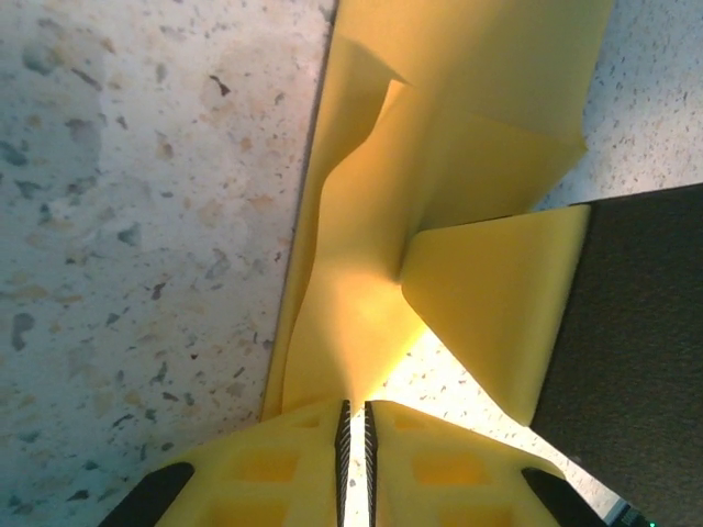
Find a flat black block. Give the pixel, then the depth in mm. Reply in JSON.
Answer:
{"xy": [637, 329], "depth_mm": 57}

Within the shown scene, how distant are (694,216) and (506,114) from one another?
6.3 centimetres

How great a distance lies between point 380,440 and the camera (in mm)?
70

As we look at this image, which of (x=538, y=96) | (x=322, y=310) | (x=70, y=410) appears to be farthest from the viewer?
(x=538, y=96)

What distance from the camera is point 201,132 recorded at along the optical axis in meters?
0.063

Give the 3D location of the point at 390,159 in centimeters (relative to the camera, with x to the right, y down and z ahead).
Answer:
(0.8, -2.1, 8.6)

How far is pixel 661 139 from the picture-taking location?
0.598ft

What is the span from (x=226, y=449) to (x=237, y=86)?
0.185ft

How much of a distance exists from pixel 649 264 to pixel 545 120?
75mm

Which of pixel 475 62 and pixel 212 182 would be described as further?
pixel 475 62

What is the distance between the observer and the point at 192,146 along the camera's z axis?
0.063 metres

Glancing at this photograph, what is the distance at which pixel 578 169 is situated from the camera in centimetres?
14.1

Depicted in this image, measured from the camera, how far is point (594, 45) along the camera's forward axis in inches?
4.91

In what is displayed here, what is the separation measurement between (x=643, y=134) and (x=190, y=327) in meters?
0.183

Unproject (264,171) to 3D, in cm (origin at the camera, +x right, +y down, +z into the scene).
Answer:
(-1.5, -1.5, 7.1)

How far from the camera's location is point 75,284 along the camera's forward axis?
0.058 m

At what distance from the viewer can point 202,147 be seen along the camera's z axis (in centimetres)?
6.4

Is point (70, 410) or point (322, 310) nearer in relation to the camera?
point (70, 410)
